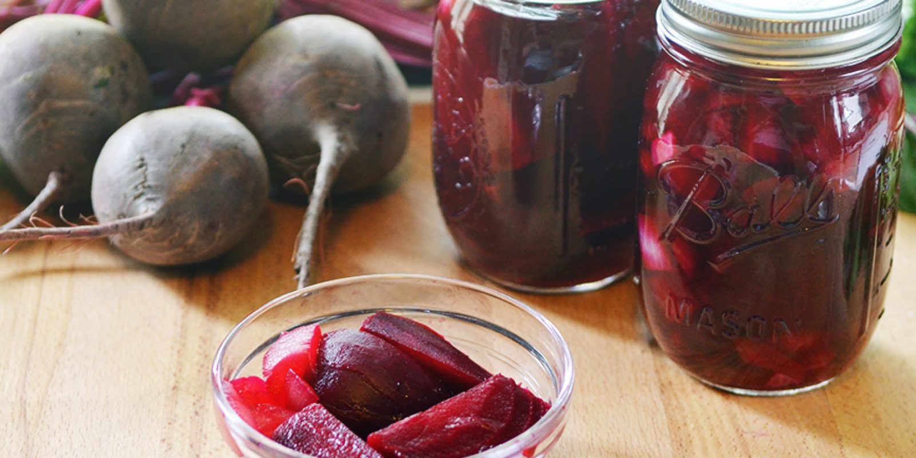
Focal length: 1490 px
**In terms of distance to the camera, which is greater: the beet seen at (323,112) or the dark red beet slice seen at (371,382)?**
beet

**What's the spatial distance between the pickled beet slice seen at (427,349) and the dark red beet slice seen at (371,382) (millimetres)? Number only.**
23

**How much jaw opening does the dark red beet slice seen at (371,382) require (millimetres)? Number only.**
28

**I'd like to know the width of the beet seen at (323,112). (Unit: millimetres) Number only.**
67

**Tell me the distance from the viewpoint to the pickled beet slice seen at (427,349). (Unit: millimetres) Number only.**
451

